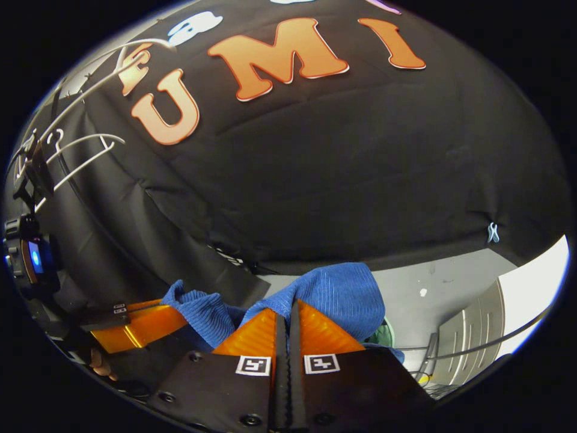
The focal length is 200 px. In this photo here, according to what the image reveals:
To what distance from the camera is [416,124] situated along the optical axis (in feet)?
1.54

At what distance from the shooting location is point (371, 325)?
0.12 m

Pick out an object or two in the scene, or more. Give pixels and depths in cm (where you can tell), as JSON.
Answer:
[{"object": "white slatted panel", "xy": [469, 336]}, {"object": "grey floor", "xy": [438, 282], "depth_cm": 74.0}]

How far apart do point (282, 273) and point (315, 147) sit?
92.3 centimetres

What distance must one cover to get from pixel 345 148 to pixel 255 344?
25.08 inches

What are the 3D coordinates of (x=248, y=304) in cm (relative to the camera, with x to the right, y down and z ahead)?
(-25.2, 63.0, 108.4)

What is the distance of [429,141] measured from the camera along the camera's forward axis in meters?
0.50

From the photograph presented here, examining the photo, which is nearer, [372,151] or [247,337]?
[247,337]

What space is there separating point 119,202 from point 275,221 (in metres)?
0.78

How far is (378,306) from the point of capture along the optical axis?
0.13m

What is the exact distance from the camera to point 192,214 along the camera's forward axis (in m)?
0.90

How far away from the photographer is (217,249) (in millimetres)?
1051

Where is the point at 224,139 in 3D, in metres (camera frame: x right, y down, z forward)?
(-0.223, -0.308, 0.599)

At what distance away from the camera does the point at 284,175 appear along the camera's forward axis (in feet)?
2.24

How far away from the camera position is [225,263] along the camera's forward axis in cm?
106.7

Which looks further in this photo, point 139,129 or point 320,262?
point 320,262

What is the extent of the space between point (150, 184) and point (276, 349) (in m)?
0.98

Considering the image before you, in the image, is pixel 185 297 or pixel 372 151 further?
pixel 372 151
